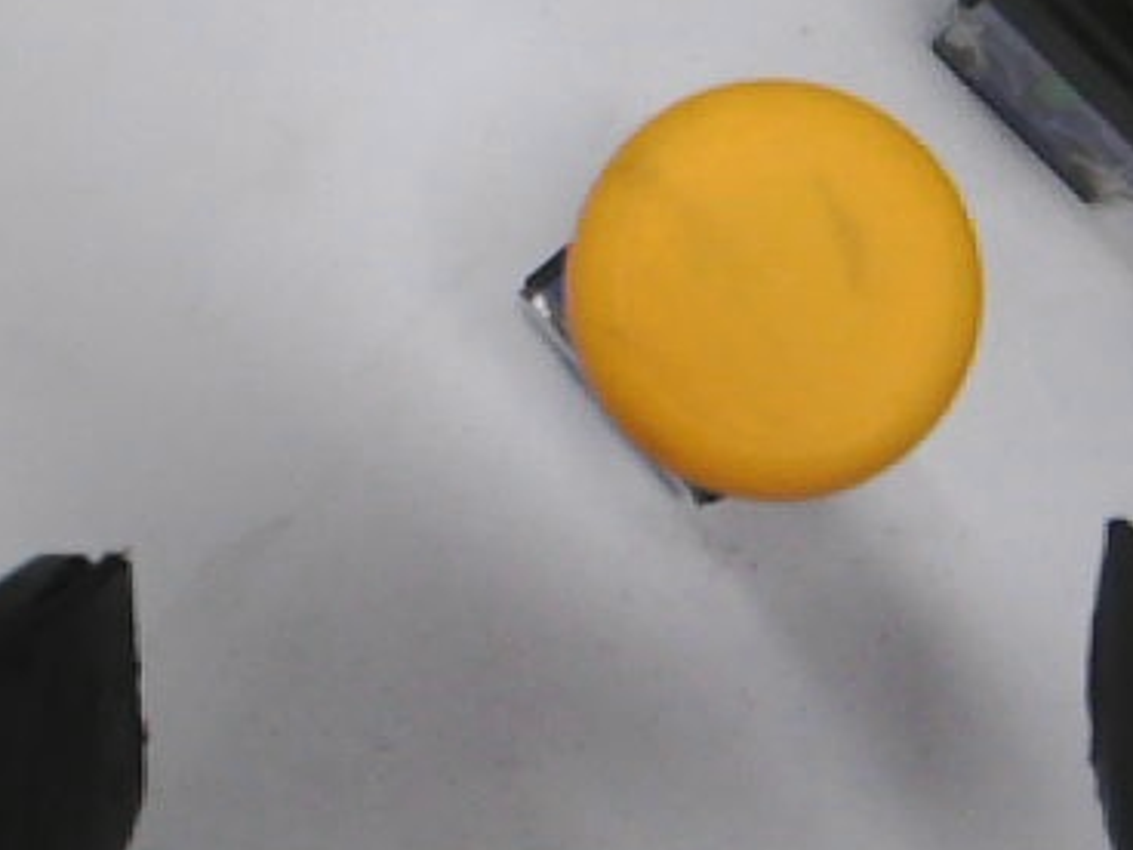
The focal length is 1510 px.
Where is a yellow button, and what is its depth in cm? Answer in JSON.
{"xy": [771, 257], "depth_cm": 13.5}
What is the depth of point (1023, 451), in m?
0.210
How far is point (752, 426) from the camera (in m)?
0.133
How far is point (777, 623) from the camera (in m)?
0.205
